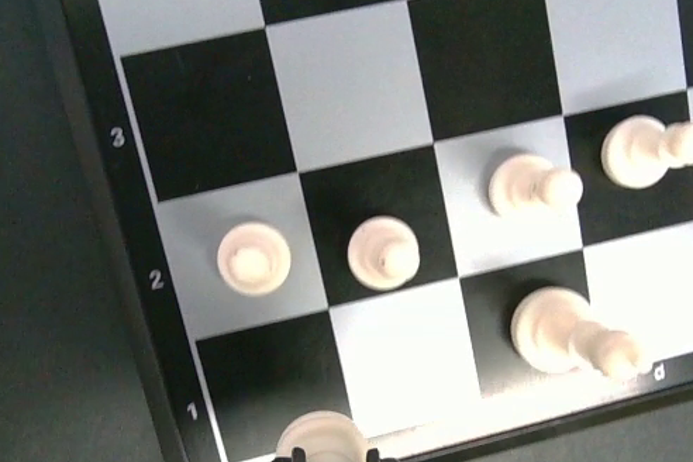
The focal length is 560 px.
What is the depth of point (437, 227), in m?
0.128
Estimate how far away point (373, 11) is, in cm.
12.0
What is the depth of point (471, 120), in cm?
12.5
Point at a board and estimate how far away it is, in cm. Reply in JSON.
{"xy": [306, 95], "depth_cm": 12.1}
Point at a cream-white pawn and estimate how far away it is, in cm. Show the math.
Pixel: (640, 150)
Edges: (659, 121), (659, 179)
Span in the image = 179 - 121 = 58 px
True span ≈ 1.3 cm
Depth = focal length × true span / span in the image = 560 × 1.3 / 58 = 12.6 cm
